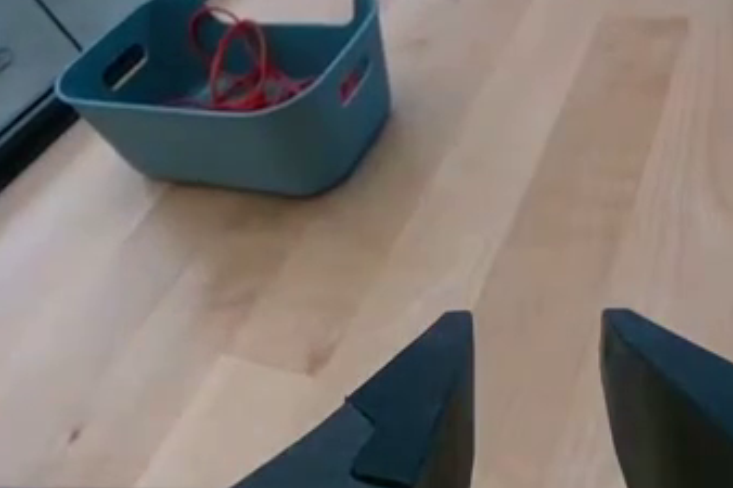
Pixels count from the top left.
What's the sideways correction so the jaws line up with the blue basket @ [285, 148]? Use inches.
3.6 inches to the left
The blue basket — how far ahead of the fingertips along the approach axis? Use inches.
8.0 inches
